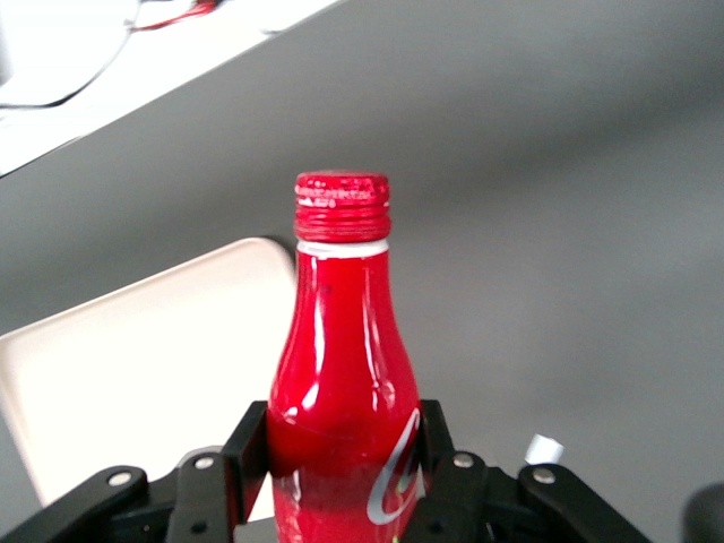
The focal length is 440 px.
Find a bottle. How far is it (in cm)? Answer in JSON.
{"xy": [343, 415], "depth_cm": 12.1}
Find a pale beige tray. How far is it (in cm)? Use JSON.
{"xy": [139, 378], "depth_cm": 45.1}
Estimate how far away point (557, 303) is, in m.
0.36
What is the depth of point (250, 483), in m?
0.12
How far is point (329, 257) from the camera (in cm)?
11.8
